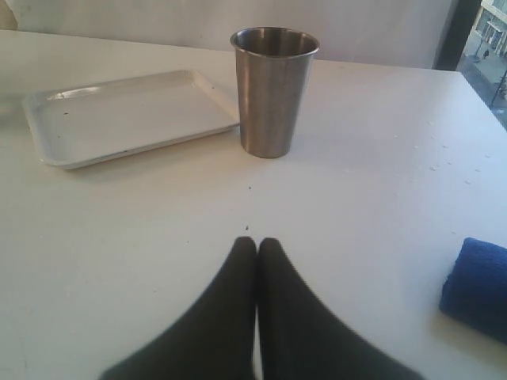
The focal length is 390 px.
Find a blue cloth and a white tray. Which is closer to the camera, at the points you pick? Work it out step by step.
Blue cloth: at (474, 292), depth ≈ 27.0 cm
White tray: at (92, 124), depth ≈ 49.9 cm
Compare the depths: 27.0 < 49.9
Closer: blue cloth
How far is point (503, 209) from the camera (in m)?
0.399
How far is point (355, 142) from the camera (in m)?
0.496
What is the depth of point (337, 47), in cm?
72.0
